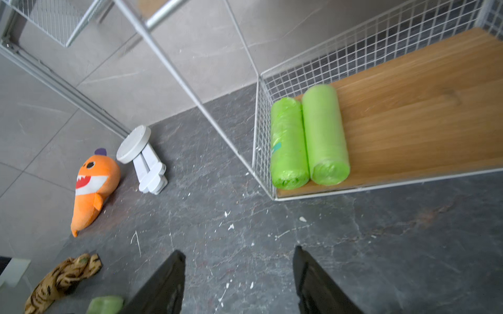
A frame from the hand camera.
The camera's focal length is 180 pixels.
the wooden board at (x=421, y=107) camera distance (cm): 21.7
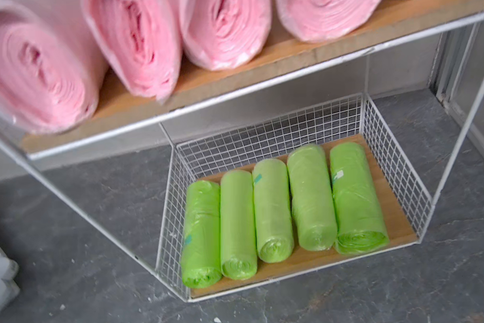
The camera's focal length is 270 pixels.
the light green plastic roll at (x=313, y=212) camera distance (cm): 30.9
